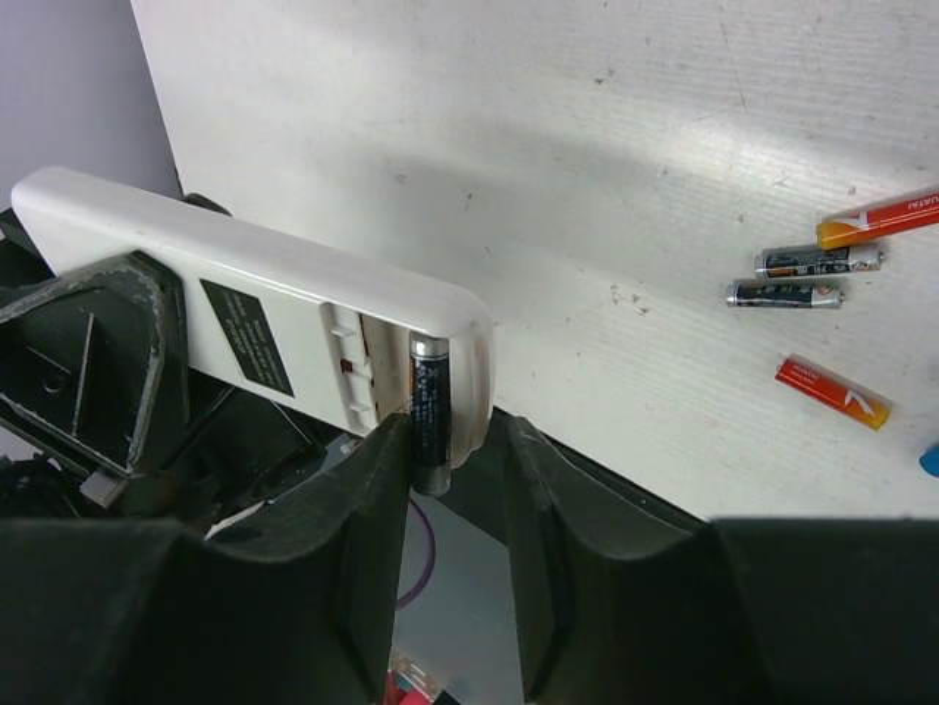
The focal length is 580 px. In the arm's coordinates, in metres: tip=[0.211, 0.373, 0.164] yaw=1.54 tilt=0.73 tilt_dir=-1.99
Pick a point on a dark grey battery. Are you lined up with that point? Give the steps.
Dark grey battery: at (429, 407)
Where the gripper would land if it went straight down: (692, 230)
Error right in the image ≈ 0.004 m
Error up in the image ≈ 0.017 m, after correcting for the viewing angle (in raw pixels, the point is below the landing spot)
Image right, in the arm's axes = (cos(yaw), sin(yaw)) = (cos(1.54), sin(1.54)) = (0.031, 1.000)
Image up, in the arm's axes = (-sin(yaw), cos(yaw)) = (-1.000, 0.031)
Move = error right * image right + error up * image up = 0.004 * (0.031, 1.000) + 0.017 * (-1.000, 0.031) = (-0.017, 0.005) m
Target = tip + move = (0.211, 0.373) + (-0.017, 0.005) = (0.194, 0.378) m
Distance to move = sqrt((-0.017)^2 + 0.005^2) = 0.018 m
Lined up (within 0.02 m)? 0.018 < 0.02, so yes
